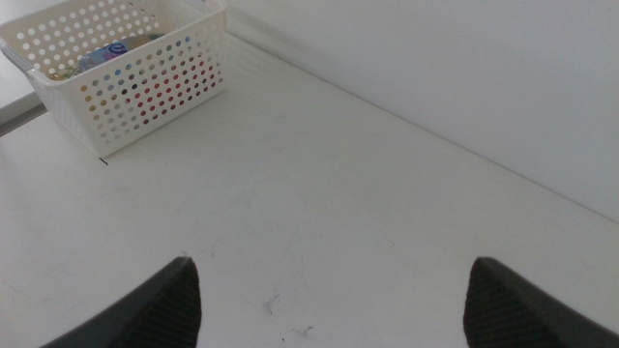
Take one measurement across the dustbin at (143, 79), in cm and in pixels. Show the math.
Actual size ≈ 28.5 cm
Edges: (28, 79), (225, 79)
Size in the image = 225 - 28 = 197 px
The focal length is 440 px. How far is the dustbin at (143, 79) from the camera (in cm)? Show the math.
Distance from the camera = focal length · actual size / size in the image = 440 · 28.5 / 197 = 63.7 cm
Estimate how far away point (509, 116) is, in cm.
57.9
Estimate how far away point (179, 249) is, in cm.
52.1
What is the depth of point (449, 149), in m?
0.654
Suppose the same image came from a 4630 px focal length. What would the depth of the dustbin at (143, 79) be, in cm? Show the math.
Distance from the camera = focal length · actual size / size in the image = 4630 · 28.5 / 197 = 669.8 cm
